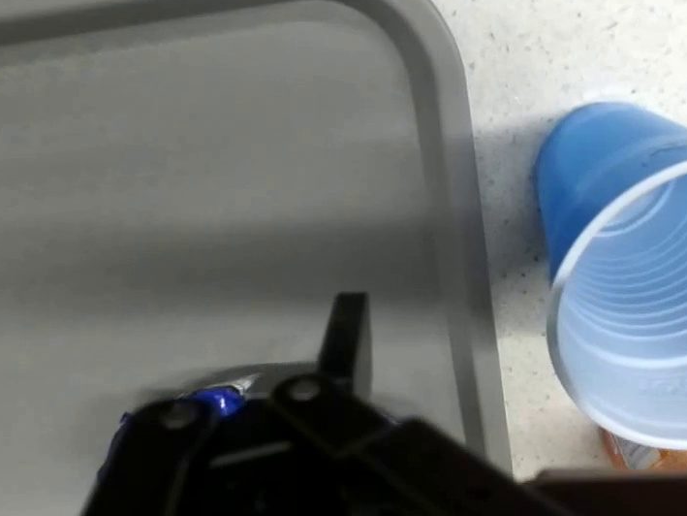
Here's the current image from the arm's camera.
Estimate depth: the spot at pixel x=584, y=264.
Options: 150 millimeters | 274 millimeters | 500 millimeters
274 millimeters
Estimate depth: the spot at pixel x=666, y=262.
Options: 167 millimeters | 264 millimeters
264 millimeters
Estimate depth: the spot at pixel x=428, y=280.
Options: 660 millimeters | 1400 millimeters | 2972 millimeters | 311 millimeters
311 millimeters
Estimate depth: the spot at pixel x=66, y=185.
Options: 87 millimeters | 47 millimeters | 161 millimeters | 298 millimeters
298 millimeters
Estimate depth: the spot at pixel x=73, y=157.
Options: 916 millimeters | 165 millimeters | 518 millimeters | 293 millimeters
293 millimeters
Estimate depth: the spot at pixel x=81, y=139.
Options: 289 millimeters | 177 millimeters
289 millimeters
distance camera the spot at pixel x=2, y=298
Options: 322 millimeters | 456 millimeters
322 millimeters
